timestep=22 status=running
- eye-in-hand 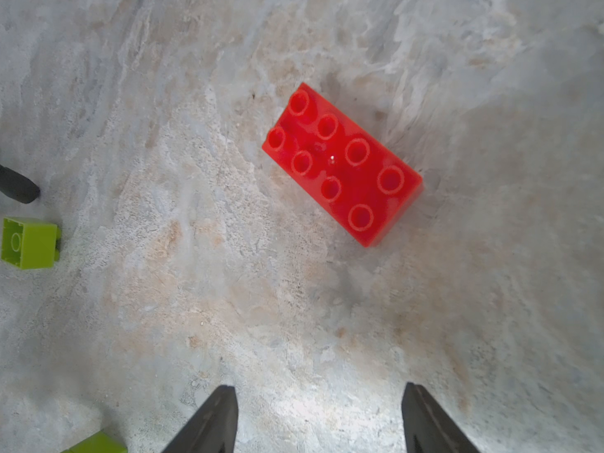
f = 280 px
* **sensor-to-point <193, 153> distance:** 17 centimeters
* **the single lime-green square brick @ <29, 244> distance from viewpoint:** 21 centimeters
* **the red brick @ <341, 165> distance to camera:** 11 centimeters
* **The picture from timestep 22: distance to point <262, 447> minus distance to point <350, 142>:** 4 centimeters
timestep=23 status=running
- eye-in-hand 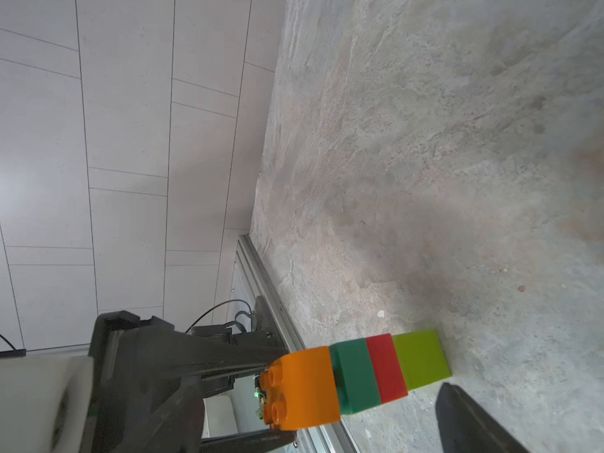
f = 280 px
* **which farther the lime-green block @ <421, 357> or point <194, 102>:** point <194, 102>
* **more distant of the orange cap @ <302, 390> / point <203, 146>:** point <203, 146>
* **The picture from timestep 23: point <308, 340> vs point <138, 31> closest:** point <308, 340>
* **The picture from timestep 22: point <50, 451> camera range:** 23 centimeters
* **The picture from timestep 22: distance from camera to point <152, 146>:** 19 centimeters
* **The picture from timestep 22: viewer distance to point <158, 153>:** 18 centimeters
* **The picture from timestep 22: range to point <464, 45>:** 11 centimeters
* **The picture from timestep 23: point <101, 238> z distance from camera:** 62 centimeters
